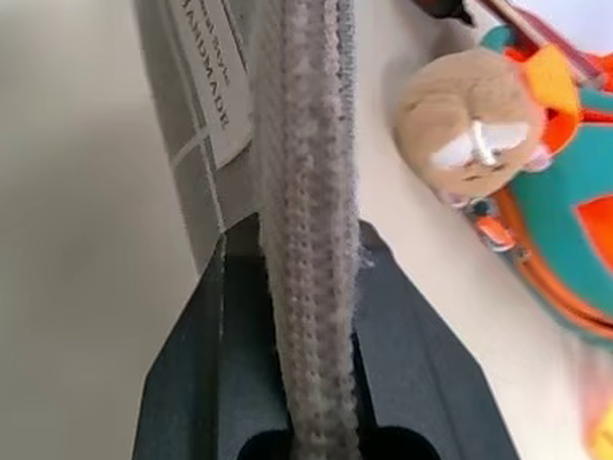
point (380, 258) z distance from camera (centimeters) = 8
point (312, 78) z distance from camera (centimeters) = 6
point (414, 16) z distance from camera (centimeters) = 50
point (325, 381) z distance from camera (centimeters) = 6
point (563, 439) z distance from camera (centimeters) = 33
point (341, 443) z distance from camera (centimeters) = 6
